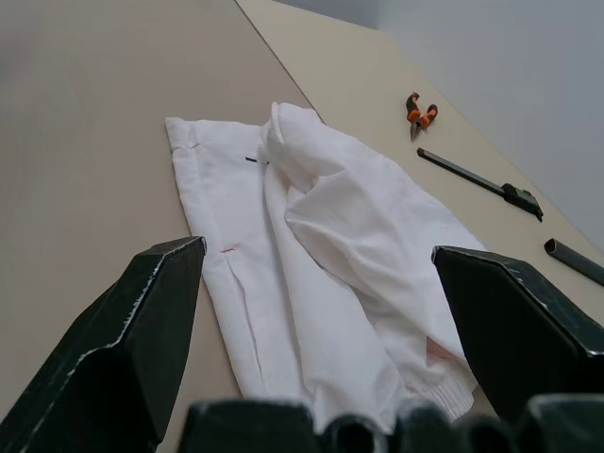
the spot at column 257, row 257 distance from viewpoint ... 273mm
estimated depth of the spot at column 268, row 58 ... 543mm
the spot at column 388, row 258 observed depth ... 259mm
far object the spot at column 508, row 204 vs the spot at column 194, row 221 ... the spot at column 508, row 204
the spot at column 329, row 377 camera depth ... 218mm
